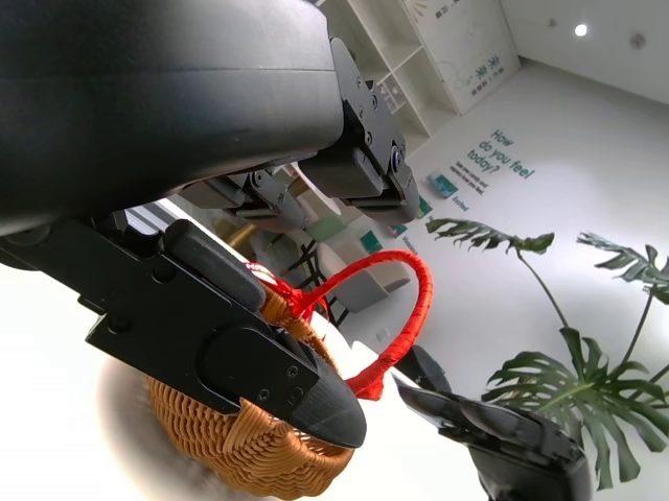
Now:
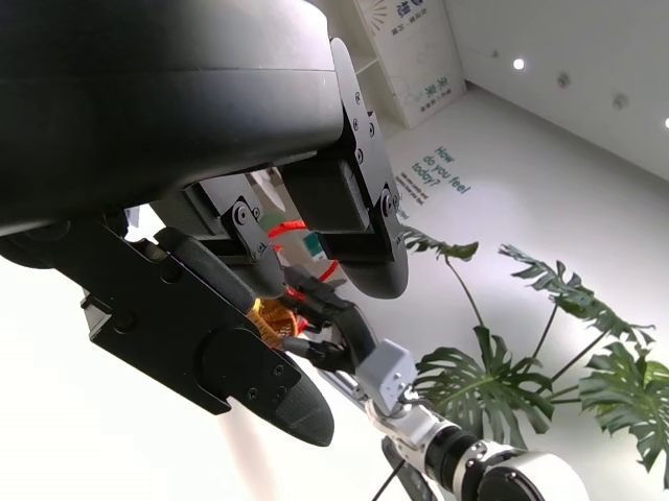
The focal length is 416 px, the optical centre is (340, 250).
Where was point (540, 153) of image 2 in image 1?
[613, 126]
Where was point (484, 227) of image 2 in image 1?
[552, 212]
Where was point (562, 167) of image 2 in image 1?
[641, 139]
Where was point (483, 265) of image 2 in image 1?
[557, 254]
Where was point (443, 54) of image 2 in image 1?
[492, 31]
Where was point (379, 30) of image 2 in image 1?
[422, 16]
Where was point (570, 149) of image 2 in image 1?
[649, 118]
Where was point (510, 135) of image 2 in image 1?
[575, 109]
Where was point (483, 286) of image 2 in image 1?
[559, 277]
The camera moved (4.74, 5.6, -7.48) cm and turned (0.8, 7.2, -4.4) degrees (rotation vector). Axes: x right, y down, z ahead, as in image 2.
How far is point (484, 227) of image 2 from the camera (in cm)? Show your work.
In image 1: (552, 212)
Lens distortion: small
With the camera's turn undone = (552, 212) rotated by (-0.8, -7.2, 4.4) degrees = (492, 233)
Disparity in x = 492 - 484 = 8 px, too small to triangulate
Depth by eye ≈ 301.8 cm
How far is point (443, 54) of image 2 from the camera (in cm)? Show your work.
In image 1: (492, 31)
Lens distortion: small
With the camera's turn undone = (492, 31) rotated by (-0.8, -7.2, 4.4) degrees = (449, 56)
Disparity in x = 449 - 443 = 6 px, too small to triangulate
Depth by eye ≈ 374.5 cm
